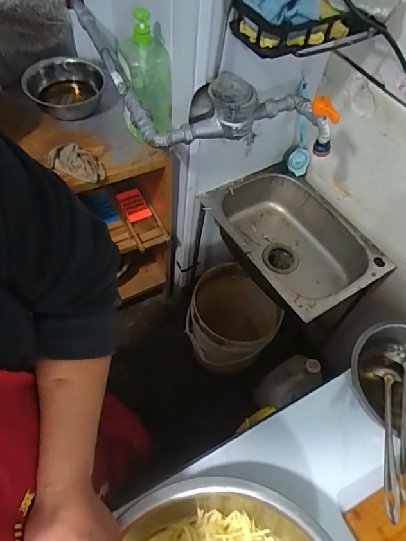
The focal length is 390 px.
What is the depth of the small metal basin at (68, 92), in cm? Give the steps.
Opposite edges: (21, 85), (105, 85)
Physical size: about 21.1 cm
Size in pixels = 105 - 21 = 84 px
Distance = focal length * physical size / size in pixels = 390 * 21.1 / 84 = 98.0 cm
